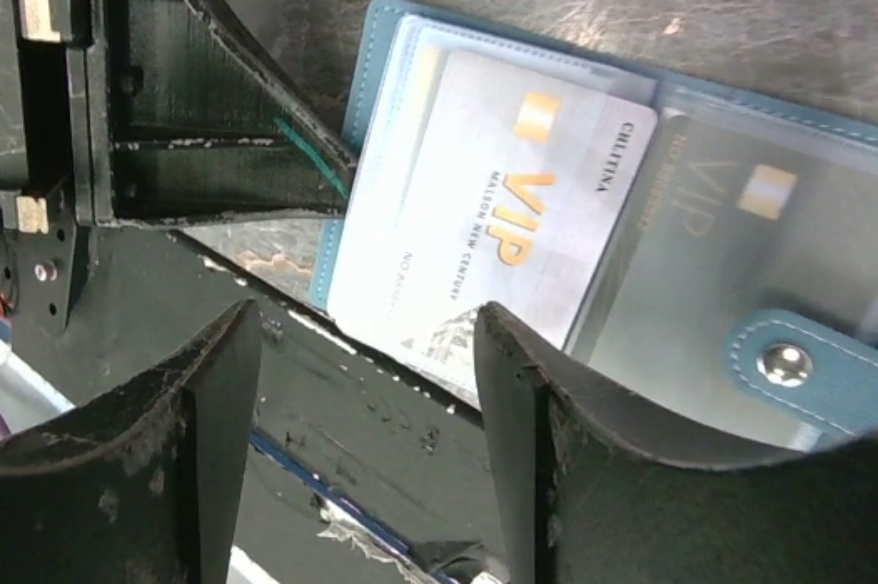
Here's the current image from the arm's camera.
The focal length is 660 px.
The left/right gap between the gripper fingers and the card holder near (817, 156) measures 10.5 centimeters right.
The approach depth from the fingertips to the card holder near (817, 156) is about 2.7 centimeters.
